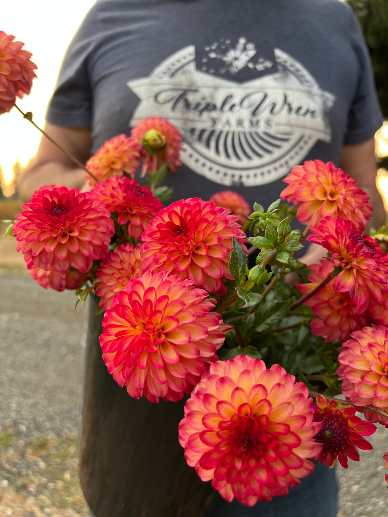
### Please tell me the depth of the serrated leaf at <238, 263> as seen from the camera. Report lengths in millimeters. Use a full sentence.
The distance from the camera to the serrated leaf at <238, 263> is 558 millimeters.

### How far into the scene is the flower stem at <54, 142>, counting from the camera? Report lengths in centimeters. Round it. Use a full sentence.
From the lens, the flower stem at <54, 142> is about 65 centimeters away.

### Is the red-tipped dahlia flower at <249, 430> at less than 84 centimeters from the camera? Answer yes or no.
Yes.

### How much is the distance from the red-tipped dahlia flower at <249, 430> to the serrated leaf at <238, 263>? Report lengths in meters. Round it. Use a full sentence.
The straight-line distance between the red-tipped dahlia flower at <249, 430> and the serrated leaf at <238, 263> is 0.14 meters.

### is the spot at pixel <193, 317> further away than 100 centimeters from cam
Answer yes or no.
No.

